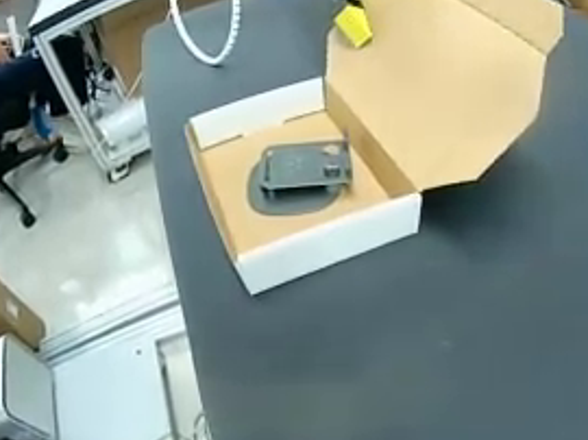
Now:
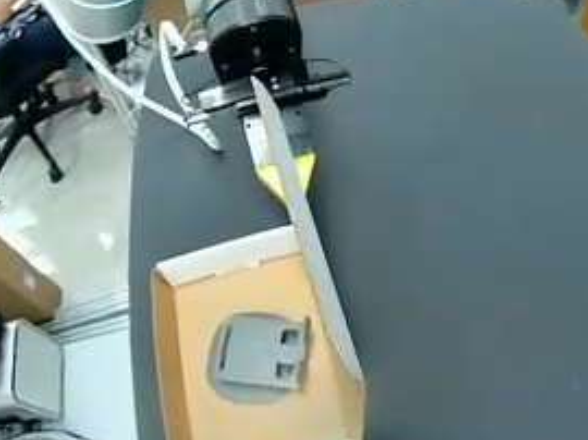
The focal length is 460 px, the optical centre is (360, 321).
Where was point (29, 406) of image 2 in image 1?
[22, 423]
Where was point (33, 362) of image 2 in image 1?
[24, 379]
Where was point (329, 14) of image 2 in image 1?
out of view
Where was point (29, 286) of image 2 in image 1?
[12, 314]
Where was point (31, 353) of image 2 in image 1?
[21, 370]
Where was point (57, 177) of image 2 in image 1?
[30, 221]
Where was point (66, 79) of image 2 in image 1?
[27, 136]
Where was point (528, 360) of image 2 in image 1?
[547, 154]
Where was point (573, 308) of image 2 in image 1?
[570, 122]
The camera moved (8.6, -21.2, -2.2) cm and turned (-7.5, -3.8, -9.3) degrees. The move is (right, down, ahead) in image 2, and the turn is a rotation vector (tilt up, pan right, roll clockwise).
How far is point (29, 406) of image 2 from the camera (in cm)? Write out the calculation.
Same point in image 1: (22, 423)
Lens distortion: too large to triangulate
Depth by eye: about 91.2 cm
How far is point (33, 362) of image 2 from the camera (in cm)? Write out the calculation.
Same point in image 1: (24, 379)
Lens distortion: too large to triangulate
Depth by eye: about 96.5 cm
